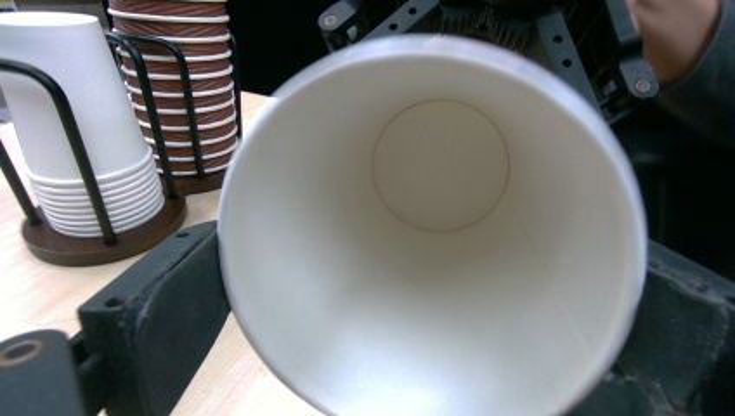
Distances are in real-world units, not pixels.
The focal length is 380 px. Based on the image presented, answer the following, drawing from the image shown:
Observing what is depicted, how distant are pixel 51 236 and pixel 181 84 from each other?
0.142 metres

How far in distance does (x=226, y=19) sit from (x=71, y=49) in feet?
0.435

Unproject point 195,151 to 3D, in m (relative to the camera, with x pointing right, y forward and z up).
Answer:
(-0.148, 0.323, 0.049)

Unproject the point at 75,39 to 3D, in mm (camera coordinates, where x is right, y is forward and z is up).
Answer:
(-167, 213, 97)

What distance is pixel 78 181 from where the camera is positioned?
0.236 metres

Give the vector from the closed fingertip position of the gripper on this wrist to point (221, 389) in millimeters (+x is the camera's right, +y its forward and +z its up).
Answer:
(-83, 73, -83)

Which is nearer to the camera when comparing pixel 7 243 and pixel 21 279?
pixel 21 279

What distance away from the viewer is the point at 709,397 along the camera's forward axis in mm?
52

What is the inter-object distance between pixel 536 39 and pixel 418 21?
4.5 cm

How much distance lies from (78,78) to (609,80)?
27.3 centimetres

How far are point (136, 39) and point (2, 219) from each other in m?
0.176

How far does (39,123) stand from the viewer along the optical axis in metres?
0.220

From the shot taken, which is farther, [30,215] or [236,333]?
[30,215]

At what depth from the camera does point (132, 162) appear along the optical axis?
0.842 feet

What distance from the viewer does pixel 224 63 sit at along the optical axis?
322mm

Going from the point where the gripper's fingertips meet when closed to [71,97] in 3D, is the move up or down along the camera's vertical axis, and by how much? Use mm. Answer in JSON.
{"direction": "up", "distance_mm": 72}

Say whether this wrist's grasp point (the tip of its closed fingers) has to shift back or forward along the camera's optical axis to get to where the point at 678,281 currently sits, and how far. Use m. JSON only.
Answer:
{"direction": "back", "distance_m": 0.058}

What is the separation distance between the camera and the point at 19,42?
201mm

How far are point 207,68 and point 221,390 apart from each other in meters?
0.244

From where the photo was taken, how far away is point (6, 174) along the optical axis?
243 millimetres

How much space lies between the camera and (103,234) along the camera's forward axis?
250mm

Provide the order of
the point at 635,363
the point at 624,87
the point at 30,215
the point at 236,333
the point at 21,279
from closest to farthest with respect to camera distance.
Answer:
the point at 635,363 < the point at 624,87 < the point at 236,333 < the point at 21,279 < the point at 30,215

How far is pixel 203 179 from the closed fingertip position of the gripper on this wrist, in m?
0.275

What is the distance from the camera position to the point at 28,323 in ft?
0.695

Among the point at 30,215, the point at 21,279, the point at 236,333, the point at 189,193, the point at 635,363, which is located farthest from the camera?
the point at 189,193

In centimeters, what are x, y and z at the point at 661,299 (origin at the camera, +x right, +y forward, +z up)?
(4.6, 5.8, -1.4)

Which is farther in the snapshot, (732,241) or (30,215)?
(732,241)
